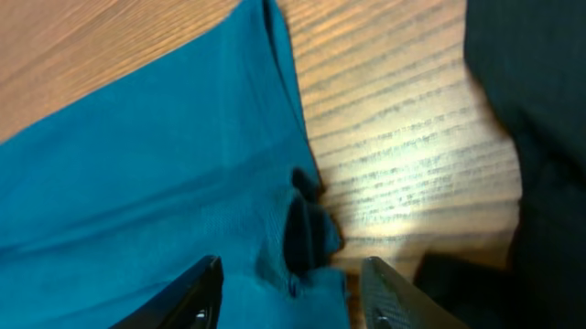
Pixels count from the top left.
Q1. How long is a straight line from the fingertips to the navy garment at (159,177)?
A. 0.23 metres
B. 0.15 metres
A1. B. 0.15 metres

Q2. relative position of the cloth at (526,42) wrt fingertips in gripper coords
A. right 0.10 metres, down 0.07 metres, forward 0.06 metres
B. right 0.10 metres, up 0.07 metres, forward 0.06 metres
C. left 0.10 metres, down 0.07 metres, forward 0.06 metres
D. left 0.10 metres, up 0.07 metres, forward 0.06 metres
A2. B. right 0.10 metres, up 0.07 metres, forward 0.06 metres

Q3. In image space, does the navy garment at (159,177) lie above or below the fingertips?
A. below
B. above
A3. B. above

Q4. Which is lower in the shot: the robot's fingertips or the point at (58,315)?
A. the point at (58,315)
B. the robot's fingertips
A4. A. the point at (58,315)

